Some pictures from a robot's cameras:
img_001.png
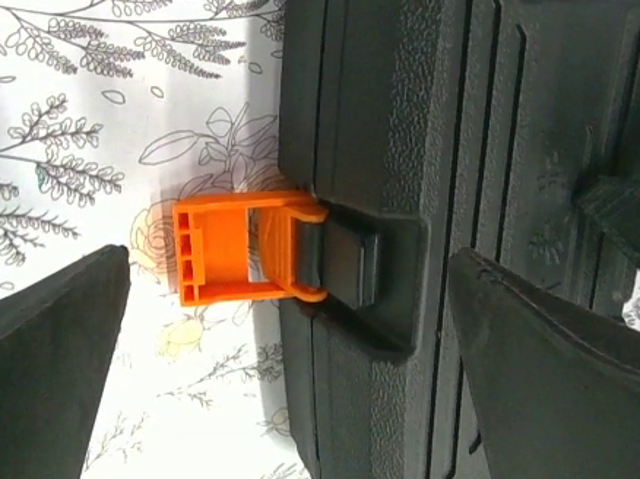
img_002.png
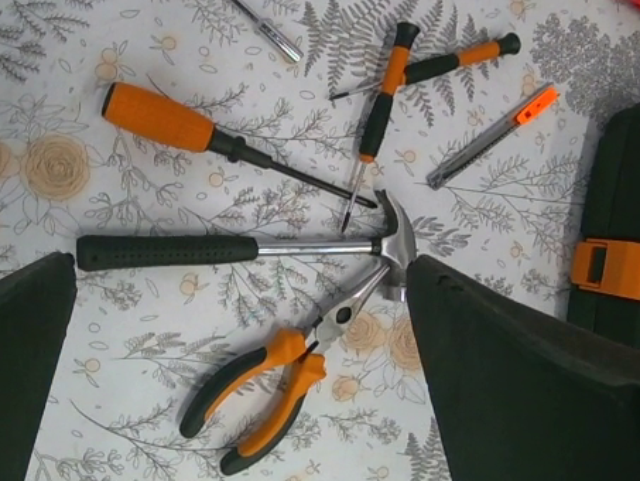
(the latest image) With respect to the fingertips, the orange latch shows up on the right side of the frame.
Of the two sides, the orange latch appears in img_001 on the left.
